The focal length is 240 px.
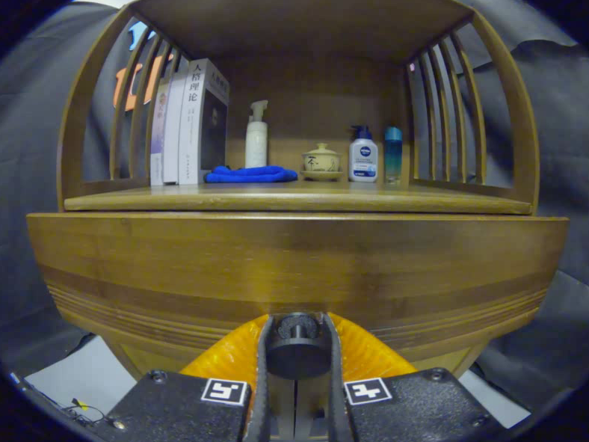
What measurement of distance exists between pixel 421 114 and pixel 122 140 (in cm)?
57.6

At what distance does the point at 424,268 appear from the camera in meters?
0.14

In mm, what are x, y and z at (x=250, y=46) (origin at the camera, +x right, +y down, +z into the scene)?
(-108, -462, 402)

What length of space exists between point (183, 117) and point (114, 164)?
14.7 centimetres

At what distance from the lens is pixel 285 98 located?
0.48m

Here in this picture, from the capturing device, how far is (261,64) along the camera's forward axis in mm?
455

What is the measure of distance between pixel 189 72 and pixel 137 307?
0.42 metres

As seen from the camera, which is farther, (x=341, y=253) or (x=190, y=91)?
(x=190, y=91)

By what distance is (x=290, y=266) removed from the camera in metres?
0.14

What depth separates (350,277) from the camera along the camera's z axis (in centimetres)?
14.2

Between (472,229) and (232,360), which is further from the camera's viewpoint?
(472,229)

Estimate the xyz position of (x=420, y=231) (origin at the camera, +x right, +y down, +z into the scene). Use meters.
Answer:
(0.079, 0.007, 0.136)

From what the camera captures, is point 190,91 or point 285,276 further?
point 190,91

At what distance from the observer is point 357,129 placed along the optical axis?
47.7 cm

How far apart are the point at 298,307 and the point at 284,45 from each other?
1.918ft

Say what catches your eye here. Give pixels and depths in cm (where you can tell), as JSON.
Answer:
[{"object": "folded blue cloth", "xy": [250, 173], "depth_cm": 38.9}, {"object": "round dark drawer knob", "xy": [297, 353], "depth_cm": 10.2}, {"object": "small lidded ceramic pot", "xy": [321, 160], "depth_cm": 44.4}, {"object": "blue cap", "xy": [362, 134], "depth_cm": 47.0}, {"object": "countertop", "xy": [295, 200]}, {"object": "white pump bottle", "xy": [256, 136], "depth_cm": 45.7}]

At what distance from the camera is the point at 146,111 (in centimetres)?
31.7

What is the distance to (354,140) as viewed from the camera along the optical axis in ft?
1.58
